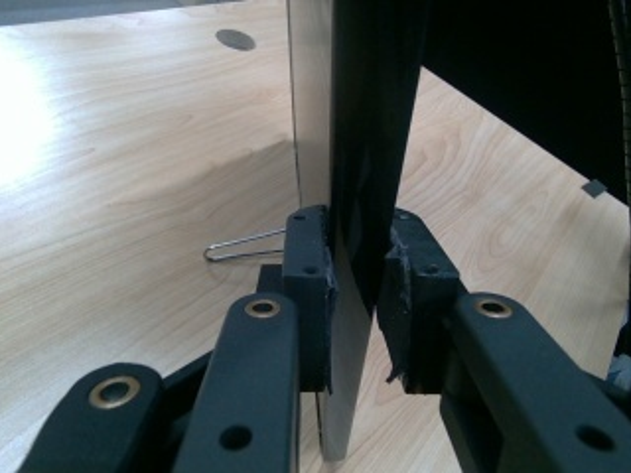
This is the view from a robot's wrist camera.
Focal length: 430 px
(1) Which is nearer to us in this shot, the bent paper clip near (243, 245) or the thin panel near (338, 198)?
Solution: thin panel
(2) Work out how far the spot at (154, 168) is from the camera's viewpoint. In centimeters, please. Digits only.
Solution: 34.1
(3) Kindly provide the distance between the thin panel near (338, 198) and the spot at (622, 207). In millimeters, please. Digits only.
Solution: 611
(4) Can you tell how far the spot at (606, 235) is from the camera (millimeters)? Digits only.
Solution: 494
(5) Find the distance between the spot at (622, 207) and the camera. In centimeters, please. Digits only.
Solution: 55.2
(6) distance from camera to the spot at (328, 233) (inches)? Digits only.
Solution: 3.8
